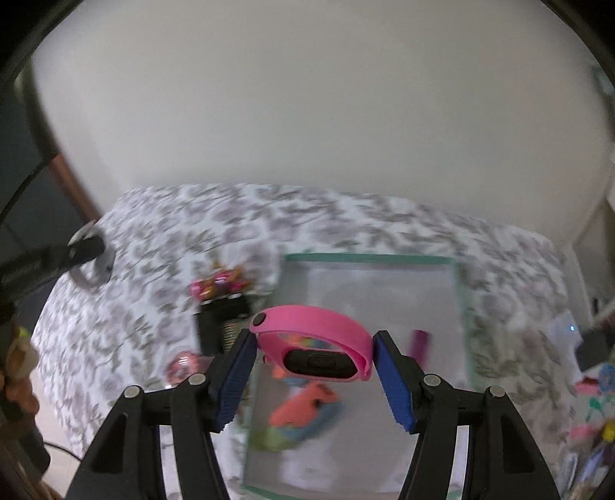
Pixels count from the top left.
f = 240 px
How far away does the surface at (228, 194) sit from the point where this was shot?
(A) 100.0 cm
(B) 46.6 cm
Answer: B
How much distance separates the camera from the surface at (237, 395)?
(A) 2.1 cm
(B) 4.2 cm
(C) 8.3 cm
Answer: C
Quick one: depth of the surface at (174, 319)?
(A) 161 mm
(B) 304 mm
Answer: B
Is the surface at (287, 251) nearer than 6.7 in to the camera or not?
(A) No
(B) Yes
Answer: A
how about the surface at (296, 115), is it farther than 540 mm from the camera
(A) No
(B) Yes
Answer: A
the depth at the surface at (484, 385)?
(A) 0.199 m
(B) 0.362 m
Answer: A
